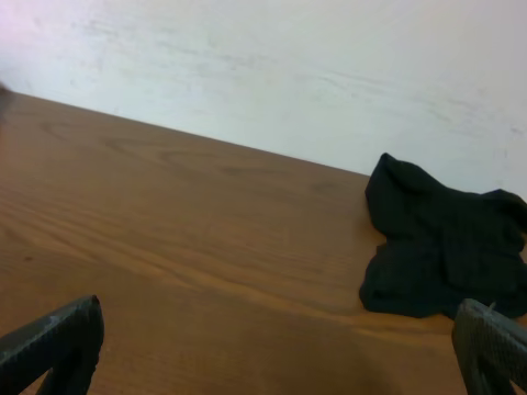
Side of the black garment at (446, 261) with respect to the end effector: left or right? Reply in plain English.

The black garment at (446, 261)? right.

How far does the camera sit from the black garment at (446, 261)? Round it. Reply in plain English.

Approximately 38 centimetres.

